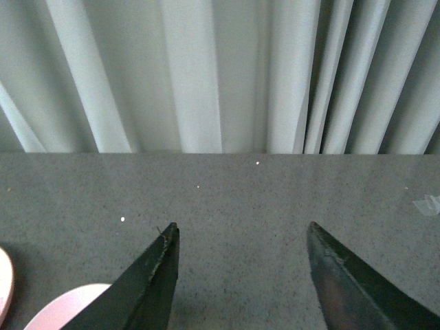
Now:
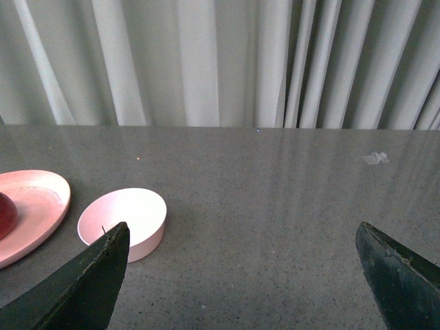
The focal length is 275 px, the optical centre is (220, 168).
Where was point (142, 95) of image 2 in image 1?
[124, 118]
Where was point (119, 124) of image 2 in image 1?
[100, 151]
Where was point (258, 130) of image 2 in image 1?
[271, 158]
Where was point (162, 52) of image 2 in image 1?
[146, 64]
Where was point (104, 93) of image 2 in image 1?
[78, 114]
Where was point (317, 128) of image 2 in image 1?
[347, 154]
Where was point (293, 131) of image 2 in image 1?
[317, 160]
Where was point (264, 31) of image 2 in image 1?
[281, 35]
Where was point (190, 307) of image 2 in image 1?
out of view
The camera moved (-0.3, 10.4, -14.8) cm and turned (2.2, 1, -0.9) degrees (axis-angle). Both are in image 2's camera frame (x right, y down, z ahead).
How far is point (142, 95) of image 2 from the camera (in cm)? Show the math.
In image 1: (124, 118)
Lens distortion: small
With the camera's turn undone = (124, 118) rotated by (-2.2, -1, 0.9) degrees = (120, 127)
Disparity in y = 127 - 95 = 32 px
Pixels from centre = 127 - 168 = -41 px
Depth = (focal length * move down - pixels from centre * move ahead) / disparity = (275 * 10.4 - (-41) * (-14.8)) / 32 = (2860 - 606.8) / 32 = 2253.2 / 32 = 70.4 cm
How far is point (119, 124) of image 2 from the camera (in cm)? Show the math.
In image 1: (100, 151)
Lens distortion: small
With the camera's turn undone = (100, 151) rotated by (-2.2, -1, 0.9) degrees = (95, 160)
Disparity in y = 160 - 124 = 36 px
Pixels from centre = 160 - 168 = -8 px
Depth = (focal length * move down - pixels from centre * move ahead) / disparity = (275 * 10.4 - (-8) * (-14.8)) / 36 = (2860 - 118.4) / 36 = 2741.6 / 36 = 76.2 cm
